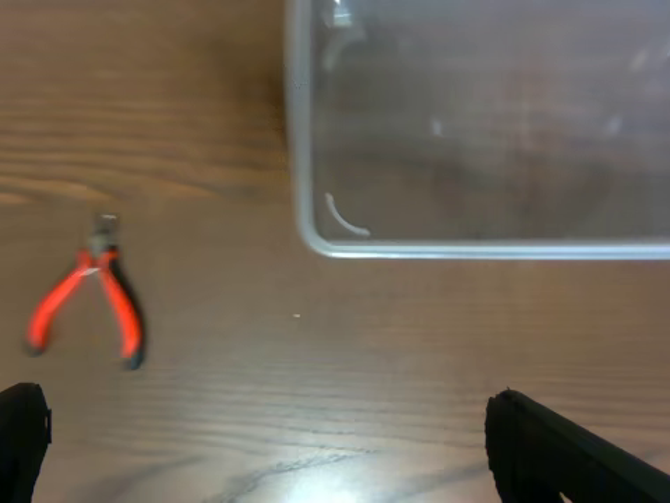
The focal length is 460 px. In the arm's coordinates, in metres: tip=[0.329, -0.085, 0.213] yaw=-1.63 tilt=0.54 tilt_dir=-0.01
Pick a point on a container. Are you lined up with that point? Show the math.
Container: at (499, 119)
Spot straight below the gripper: (276, 328)
Error right in the picture ≈ 0.153 m
Error up in the picture ≈ 0.145 m
Picture right, in the arm's axes = (cos(yaw), sin(yaw)) = (cos(-1.63), sin(-1.63)) = (-0.059, -0.998)
Picture up, in the arm's axes = (-sin(yaw), cos(yaw)) = (0.998, -0.059)
Move = error right × picture right + error up × picture up = 0.153 × (-0.059, -0.998) + 0.145 × (0.998, -0.059) = (0.136, -0.161) m
Target = tip + move = (0.329, -0.085) + (0.136, -0.161) = (0.465, -0.246) m
Distance to move = √(0.136² + (-0.161)²) = 0.211 m
Lined up (within 0.02 m)? 0.211 ≥ 0.02, so no
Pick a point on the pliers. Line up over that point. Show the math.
Pliers: at (99, 256)
Spot straight below the gripper: (276, 328)
Error right in the picture ≈ -0.124 m
Error up in the picture ≈ 0.050 m
Picture right, in the arm's axes = (cos(yaw), sin(yaw)) = (cos(-1.63), sin(-1.63)) = (-0.059, -0.998)
Picture up, in the arm's axes = (-sin(yaw), cos(yaw)) = (0.998, -0.059)
Move = error right × picture right + error up × picture up = -0.124 × (-0.059, -0.998) + 0.050 × (0.998, -0.059) = (0.057, 0.121) m
Target = tip + move = (0.329, -0.085) + (0.057, 0.121) = (0.386, 0.036) m
Distance to move = √(0.057² + 0.121²) = 0.134 m
Already lined up (within 0.02 m)? 0.134 ≥ 0.02, so no
